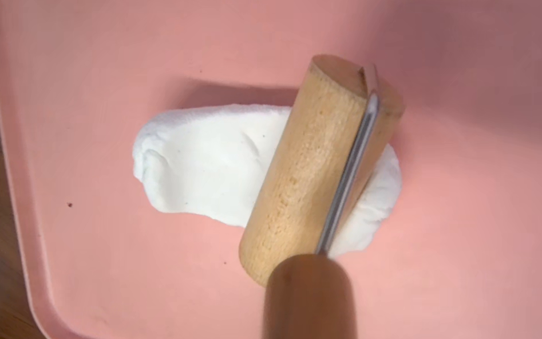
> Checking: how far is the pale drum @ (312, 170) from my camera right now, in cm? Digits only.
13.4
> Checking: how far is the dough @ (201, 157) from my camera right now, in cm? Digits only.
21.2
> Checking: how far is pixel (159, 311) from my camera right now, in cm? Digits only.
26.3
